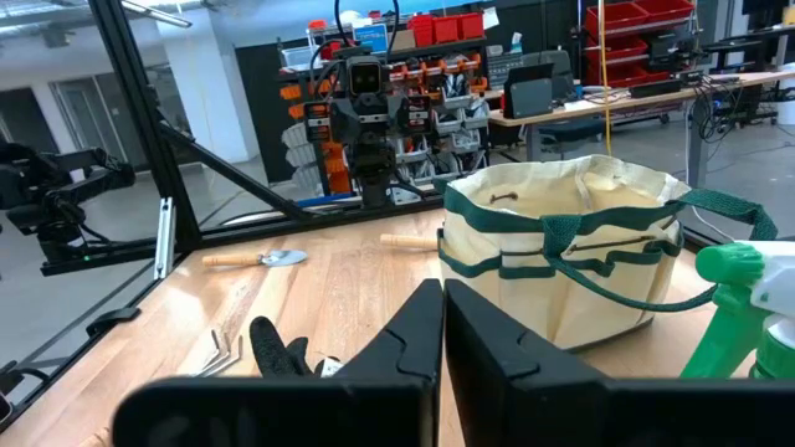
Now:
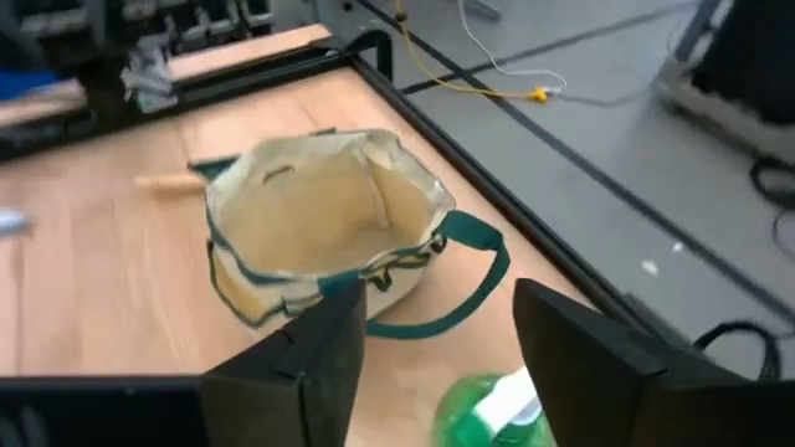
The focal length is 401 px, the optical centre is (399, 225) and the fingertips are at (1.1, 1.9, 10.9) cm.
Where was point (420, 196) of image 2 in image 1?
[648, 200]
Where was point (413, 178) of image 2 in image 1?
[638, 187]
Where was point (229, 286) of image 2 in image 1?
[451, 250]
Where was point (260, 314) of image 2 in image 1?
[480, 260]
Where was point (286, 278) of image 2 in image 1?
[511, 215]
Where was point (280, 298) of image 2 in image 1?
[498, 250]
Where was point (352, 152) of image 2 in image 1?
[574, 179]
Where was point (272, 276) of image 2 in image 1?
[499, 211]
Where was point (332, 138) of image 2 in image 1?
[556, 164]
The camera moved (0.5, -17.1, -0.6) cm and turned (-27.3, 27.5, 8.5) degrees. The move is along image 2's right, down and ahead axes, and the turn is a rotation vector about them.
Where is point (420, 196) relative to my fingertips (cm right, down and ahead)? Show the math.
Same point in image 1: (648, 200)
Lens distortion: small
Without the rotation = (648, 200) rotated by (27.3, -27.5, -8.5) degrees = (426, -20)
Parallax in y = -20 - 196 = -216 px
Pixels from centre = -20 - 225 = -245 px
Depth = (focal length * move down - pixels from centre * move ahead) / parallax = (401 * (-17.1) - (-245) * (-0.6)) / (-216) = (-6857.1 - 147) / (-216) = -7004.1 / (-216) = 32.4 cm
Right of the camera = (x - centre x) * depth / focal length = (420 - 399) * 32.4 / 401 = 1.7 cm
Down from the camera = (y - centre y) * depth / focal length = (196 - 225) * 32.4 / 401 = -2.3 cm
From the fingertips = (right, down, depth) - fingertips = (1.7, -2.3, 32.4) - (1.1, 1.9, 10.9) = (0.6, -4.2, 21.5) cm
Between the fingers? no
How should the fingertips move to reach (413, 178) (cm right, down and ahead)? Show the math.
Same point in image 1: (638, 187)
Lens distortion: small
Without the rotation = (638, 187) rotated by (27.3, -27.5, -8.5) degrees = (417, -35)
Parallax in y = -35 - 178 = -213 px
Pixels from centre = -35 - 225 = -260 px
Depth = (focal length * move down - pixels from centre * move ahead) / parallax = (401 * (-17.1) - (-260) * (-0.6)) / (-213) = (-6857.1 - 156) / (-213) = -7013.1 / (-213) = 32.9 cm
Right of the camera = (x - centre x) * depth / focal length = (413 - 399) * 32.9 / 401 = 1.1 cm
Down from the camera = (y - centre y) * depth / focal length = (178 - 225) * 32.9 / 401 = -3.9 cm
From the fingertips = (right, down, depth) - fingertips = (1.1, -3.9, 32.9) - (1.1, 1.9, 10.9) = (0.0, -5.8, 22.0) cm
Between the fingers? no
